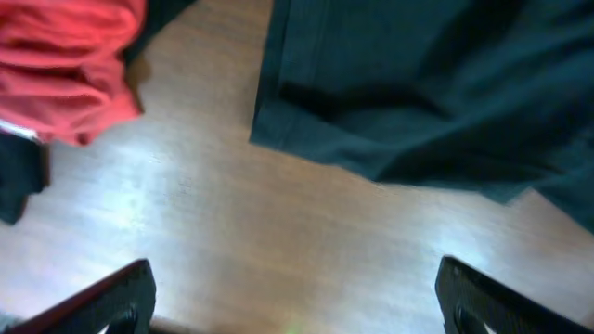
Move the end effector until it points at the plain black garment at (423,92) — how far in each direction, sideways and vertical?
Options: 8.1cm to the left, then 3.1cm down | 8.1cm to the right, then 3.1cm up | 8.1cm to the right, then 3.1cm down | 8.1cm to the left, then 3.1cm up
8.1cm to the right, then 3.1cm up

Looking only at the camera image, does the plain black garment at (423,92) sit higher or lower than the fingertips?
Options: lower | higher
higher

